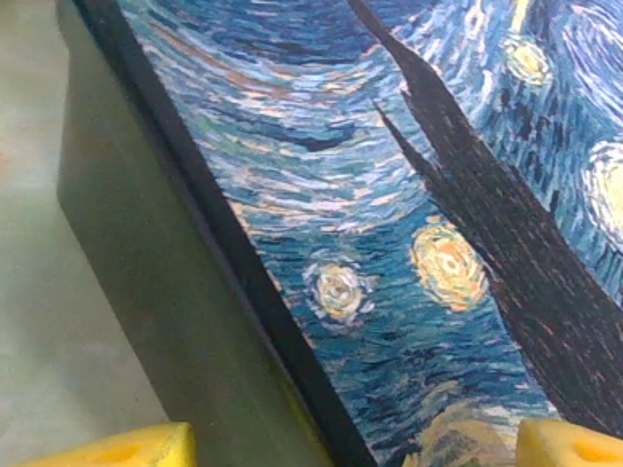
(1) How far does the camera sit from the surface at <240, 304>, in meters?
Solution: 0.093
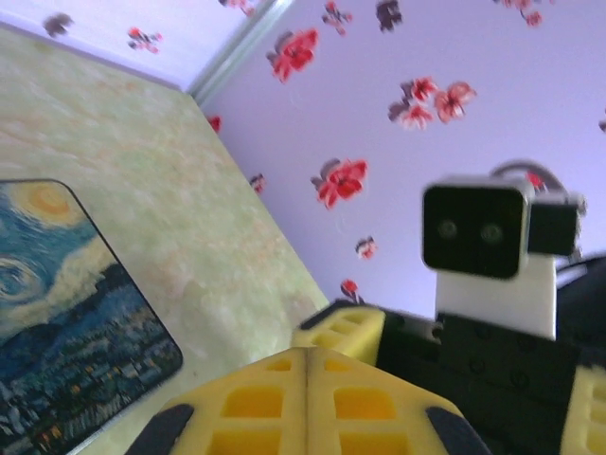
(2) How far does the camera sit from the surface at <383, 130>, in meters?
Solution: 0.689
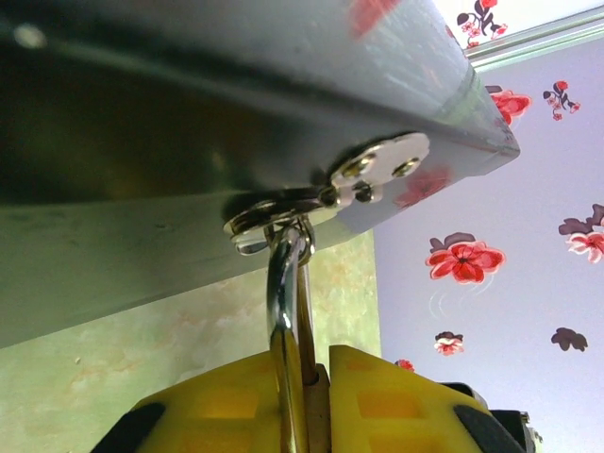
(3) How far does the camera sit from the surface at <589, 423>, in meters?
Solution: 0.504
